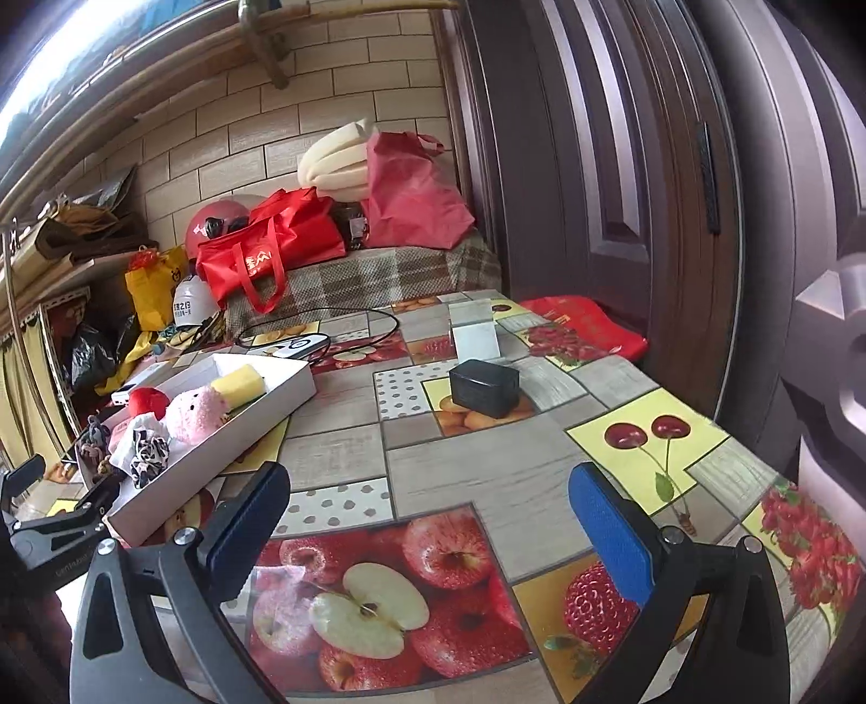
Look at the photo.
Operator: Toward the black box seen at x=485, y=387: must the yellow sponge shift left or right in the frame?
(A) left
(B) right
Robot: B
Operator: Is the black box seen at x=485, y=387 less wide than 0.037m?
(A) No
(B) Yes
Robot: A
